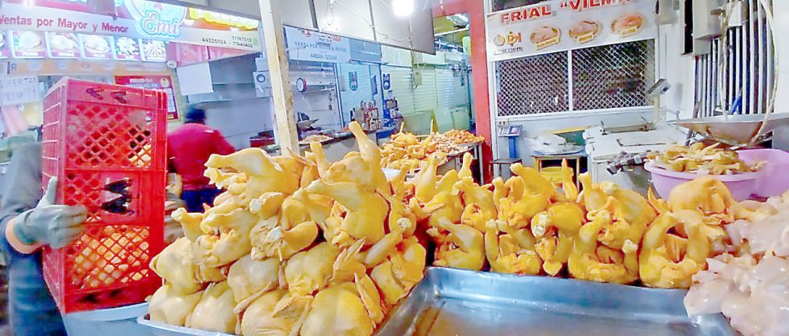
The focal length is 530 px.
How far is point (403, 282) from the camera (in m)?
1.43
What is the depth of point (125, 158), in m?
1.69
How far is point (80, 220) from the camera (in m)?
1.58
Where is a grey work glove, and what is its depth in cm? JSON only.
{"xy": [50, 221], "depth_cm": 153.2}
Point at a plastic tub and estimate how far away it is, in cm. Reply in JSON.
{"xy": [679, 178], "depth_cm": 203.8}
